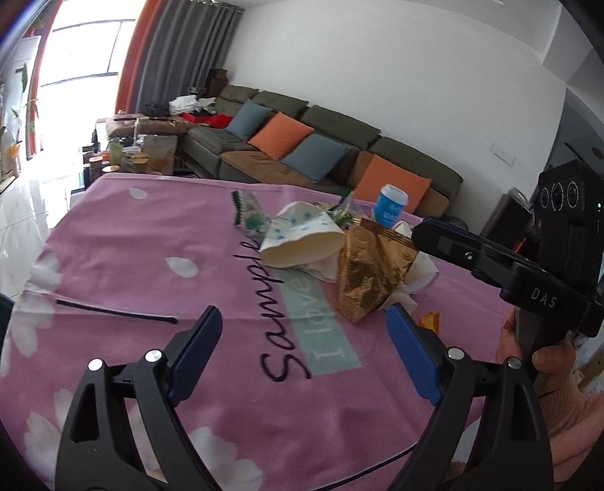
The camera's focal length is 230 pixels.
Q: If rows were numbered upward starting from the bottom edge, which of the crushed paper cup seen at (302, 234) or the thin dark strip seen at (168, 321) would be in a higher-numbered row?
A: the crushed paper cup
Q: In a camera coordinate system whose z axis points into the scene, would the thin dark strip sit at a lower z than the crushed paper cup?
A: yes
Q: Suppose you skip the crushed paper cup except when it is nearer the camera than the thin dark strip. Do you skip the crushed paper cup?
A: yes
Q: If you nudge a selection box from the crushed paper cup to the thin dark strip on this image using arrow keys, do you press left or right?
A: left
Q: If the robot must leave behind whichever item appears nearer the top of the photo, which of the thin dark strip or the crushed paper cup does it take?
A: the thin dark strip
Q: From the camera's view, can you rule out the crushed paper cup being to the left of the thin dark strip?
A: yes
